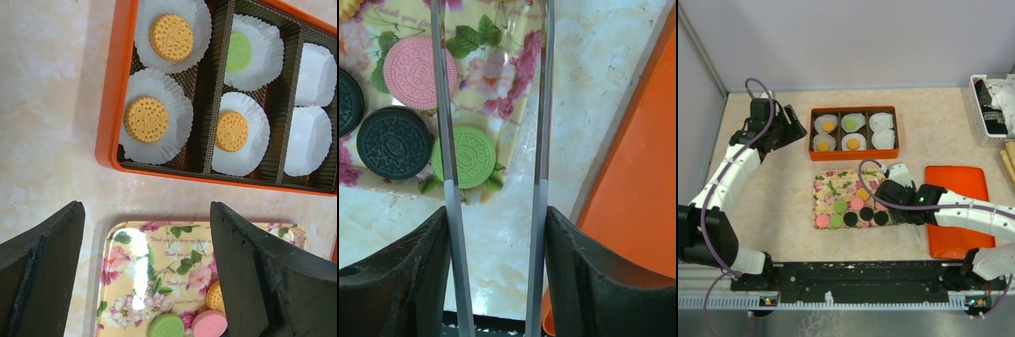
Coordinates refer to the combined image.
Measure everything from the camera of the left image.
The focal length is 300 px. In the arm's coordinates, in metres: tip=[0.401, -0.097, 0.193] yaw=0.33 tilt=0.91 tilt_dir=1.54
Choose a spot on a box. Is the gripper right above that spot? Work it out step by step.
Box: pixel (107, 105)
Where the gripper would land: (76, 181)
Gap right in the picture ≈ 0.025 m
Gap up in the picture ≈ 0.075 m
Picture right, in the arm's axes = (cos(yaw), sin(yaw)) = (cos(0.33), sin(0.33)) = (0.946, 0.324)
Picture up, in the arm's axes = (-sin(yaw), cos(yaw)) = (-0.324, 0.946)
Move = gap right × picture right + gap up × picture up = 0.025 × (0.946, 0.324) + 0.075 × (-0.324, 0.946) = (-0.001, 0.079) m
New position = tip + move = (0.401, -0.097) + (-0.001, 0.079) = (0.400, -0.018) m
Length of the move = √((-0.001)² + 0.079²) = 0.079 m
Lined up (within 0.02 m)? 0.079 ≥ 0.02, so no
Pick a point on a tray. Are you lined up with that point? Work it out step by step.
Tray: pixel (152, 266)
Where the gripper would land: (76, 181)
Gap right in the picture ≈ 0.085 m
Gap up in the picture ≈ -0.100 m
Picture right, in the arm's axes = (cos(yaw), sin(yaw)) = (cos(0.33), sin(0.33)) = (0.946, 0.324)
Picture up, in the arm's axes = (-sin(yaw), cos(yaw)) = (-0.324, 0.946)
Move = gap right × picture right + gap up × picture up = 0.085 × (0.946, 0.324) + (-0.100) × (-0.324, 0.946) = (0.113, -0.067) m
New position = tip + move = (0.401, -0.097) + (0.113, -0.067) = (0.514, -0.164) m
Length of the move = √(0.113² + (-0.067)²) = 0.131 m
Lined up (within 0.02 m)? 0.131 ≥ 0.02, so no
